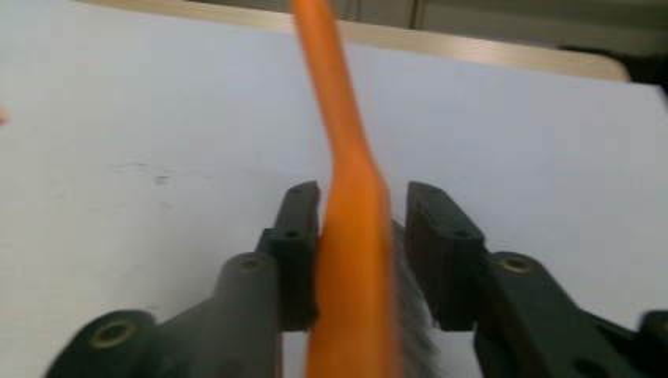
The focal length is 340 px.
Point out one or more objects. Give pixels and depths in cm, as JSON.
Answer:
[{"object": "brush", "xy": [347, 196], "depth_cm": 11.1}]

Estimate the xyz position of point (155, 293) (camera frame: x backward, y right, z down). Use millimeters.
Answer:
(-166, -87, 51)

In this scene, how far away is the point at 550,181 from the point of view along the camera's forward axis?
21.5 cm

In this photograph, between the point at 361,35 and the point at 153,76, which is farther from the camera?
the point at 361,35

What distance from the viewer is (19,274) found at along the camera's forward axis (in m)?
0.17

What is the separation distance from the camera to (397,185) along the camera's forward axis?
0.21m

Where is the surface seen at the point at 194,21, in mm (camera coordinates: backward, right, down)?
(-389, -158, -191)

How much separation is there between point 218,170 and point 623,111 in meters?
0.31

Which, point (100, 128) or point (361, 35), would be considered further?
point (361, 35)

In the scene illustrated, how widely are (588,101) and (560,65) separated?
0.311 ft

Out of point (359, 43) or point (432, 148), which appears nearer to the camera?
point (432, 148)

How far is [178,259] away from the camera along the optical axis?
0.586 feet

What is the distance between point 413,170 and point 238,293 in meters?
0.18

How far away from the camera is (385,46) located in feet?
1.27

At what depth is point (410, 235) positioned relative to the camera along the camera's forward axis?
95 mm

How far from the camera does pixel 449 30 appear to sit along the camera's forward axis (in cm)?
132.0

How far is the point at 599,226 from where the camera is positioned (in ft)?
0.63

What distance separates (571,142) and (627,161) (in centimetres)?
3.5
